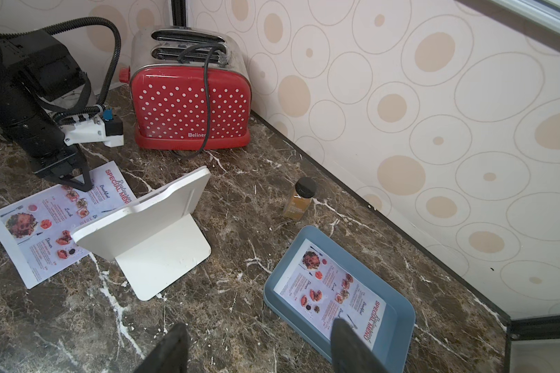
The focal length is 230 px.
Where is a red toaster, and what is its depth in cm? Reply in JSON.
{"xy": [167, 83], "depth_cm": 43.9}
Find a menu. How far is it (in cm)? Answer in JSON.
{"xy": [33, 225], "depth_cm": 42.3}
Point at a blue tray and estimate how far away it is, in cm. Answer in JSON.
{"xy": [394, 334], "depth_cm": 45.6}
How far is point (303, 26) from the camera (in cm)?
52.6
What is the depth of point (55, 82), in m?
0.318
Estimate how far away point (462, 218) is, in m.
0.527
